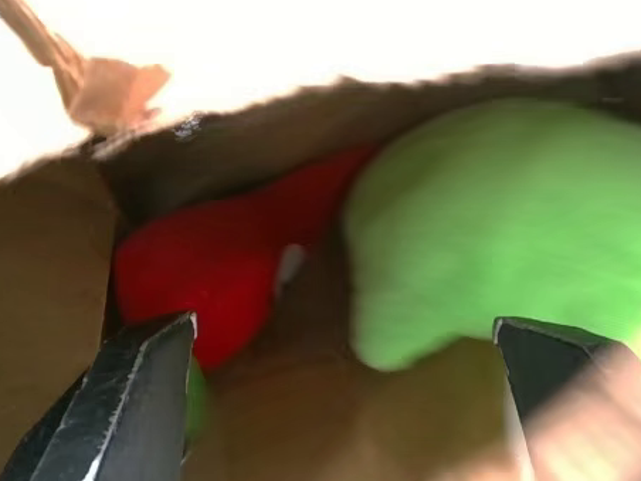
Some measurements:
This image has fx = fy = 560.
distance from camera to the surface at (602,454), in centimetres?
The depth is 7.2 centimetres.

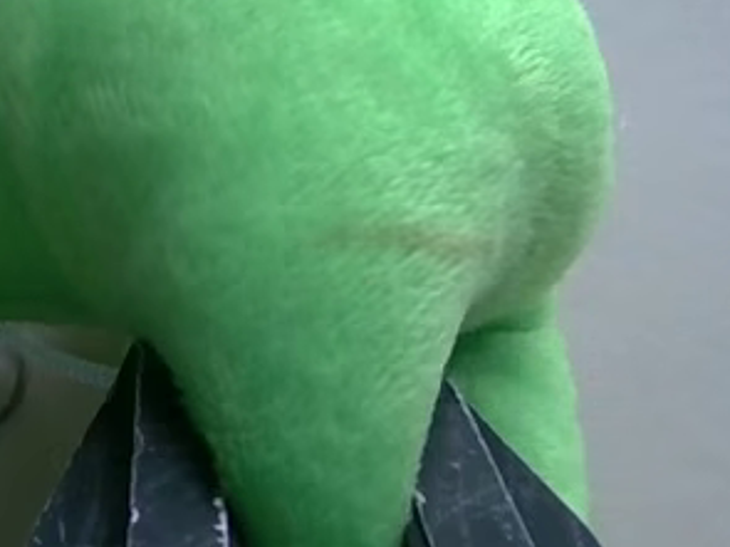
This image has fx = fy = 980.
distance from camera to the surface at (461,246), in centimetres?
The depth is 7.3 centimetres.

